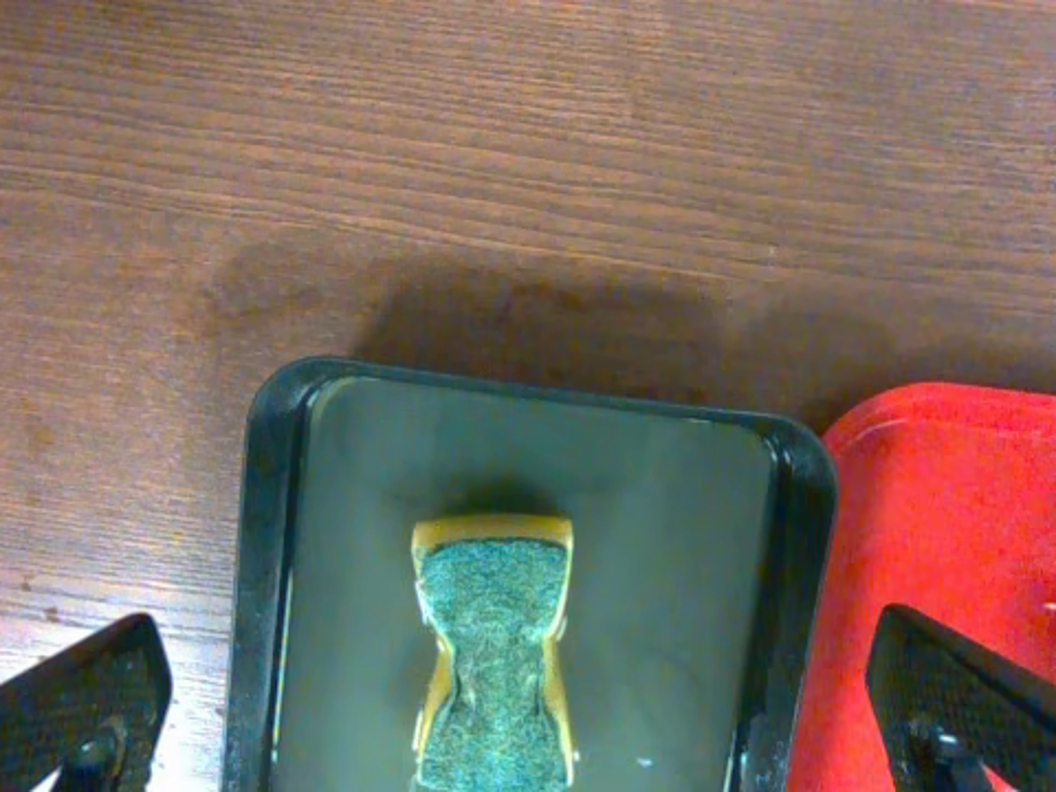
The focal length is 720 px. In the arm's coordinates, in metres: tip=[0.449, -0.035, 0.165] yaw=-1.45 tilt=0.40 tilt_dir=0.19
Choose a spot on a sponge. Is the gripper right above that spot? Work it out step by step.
Sponge: pixel (493, 746)
Where the gripper would land: (536, 465)
Gap right in the image ≈ -0.013 m
Gap up in the image ≈ -0.094 m
Image right, in the arm's axes = (cos(yaw), sin(yaw)) = (cos(-1.45), sin(-1.45)) = (0.121, -0.993)
Image up, in the arm's axes = (-sin(yaw), cos(yaw)) = (0.993, 0.121)
Move = gap right × image right + gap up × image up = -0.013 × (0.121, -0.993) + (-0.094) × (0.993, 0.121) = (-0.095, 0.002) m
Target = tip + move = (0.449, -0.035) + (-0.095, 0.002) = (0.354, -0.033) m
Length of the move = √((-0.095)² + 0.002²) = 0.095 m
Lined up (within 0.02 m)? 0.095 ≥ 0.02, so no
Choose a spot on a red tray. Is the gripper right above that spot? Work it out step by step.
Red tray: pixel (1032, 504)
Where the gripper would land: (536, 465)
Gap right in the image ≈ 0.185 m
Gap up in the image ≈ -0.014 m
Image right, in the arm's axes = (cos(yaw), sin(yaw)) = (cos(-1.45), sin(-1.45)) = (0.121, -0.993)
Image up, in the arm's axes = (-sin(yaw), cos(yaw)) = (0.993, 0.121)
Move = gap right × image right + gap up × image up = 0.185 × (0.121, -0.993) + (-0.014) × (0.993, 0.121) = (0.008, -0.185) m
Target = tip + move = (0.449, -0.035) + (0.008, -0.185) = (0.457, -0.220) m
Length of the move = √(0.008² + (-0.185)²) = 0.185 m
Lined up (within 0.02 m)? 0.185 ≥ 0.02, so no
